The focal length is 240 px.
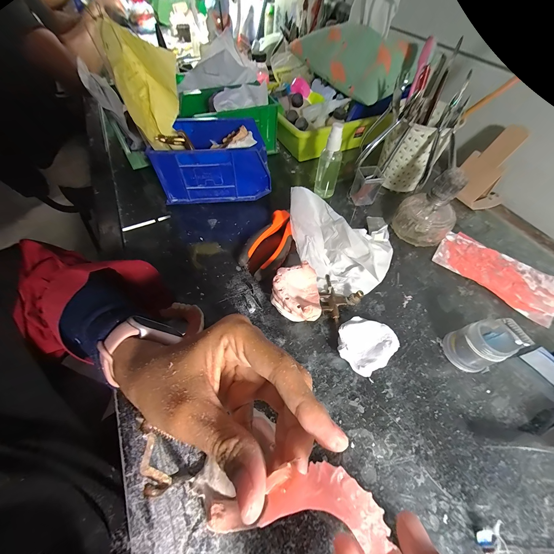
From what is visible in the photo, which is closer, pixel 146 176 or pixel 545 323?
pixel 545 323

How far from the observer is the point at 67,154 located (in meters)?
0.82

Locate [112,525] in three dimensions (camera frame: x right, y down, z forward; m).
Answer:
(-0.157, 0.238, 0.231)

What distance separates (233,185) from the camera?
0.38m

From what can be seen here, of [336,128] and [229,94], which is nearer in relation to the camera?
[336,128]

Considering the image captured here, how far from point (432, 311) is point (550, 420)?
0.454 feet

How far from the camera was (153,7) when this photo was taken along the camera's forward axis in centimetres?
93.3

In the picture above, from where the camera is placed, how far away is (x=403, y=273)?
330 millimetres

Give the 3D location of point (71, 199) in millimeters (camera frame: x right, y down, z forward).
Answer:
(-797, -299, 934)

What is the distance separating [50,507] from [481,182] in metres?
0.64

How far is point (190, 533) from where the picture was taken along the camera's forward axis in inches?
7.36

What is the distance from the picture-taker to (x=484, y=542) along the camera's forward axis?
0.611 ft

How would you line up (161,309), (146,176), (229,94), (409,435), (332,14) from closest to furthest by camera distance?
1. (409,435)
2. (161,309)
3. (229,94)
4. (146,176)
5. (332,14)

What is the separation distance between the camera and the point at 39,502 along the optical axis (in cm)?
17.6

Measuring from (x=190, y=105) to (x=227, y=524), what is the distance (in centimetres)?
58.1

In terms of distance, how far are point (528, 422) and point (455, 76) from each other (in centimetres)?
53.6

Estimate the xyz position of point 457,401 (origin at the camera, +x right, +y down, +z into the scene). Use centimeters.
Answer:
(18.3, 12.6, 24.4)

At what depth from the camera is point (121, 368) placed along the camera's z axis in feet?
0.50

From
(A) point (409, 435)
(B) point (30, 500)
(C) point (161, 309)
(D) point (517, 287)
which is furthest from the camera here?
(D) point (517, 287)

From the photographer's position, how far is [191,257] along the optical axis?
0.33 m

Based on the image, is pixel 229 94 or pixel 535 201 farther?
pixel 535 201

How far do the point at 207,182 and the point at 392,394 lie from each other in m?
0.37

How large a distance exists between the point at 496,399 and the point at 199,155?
1.491 feet
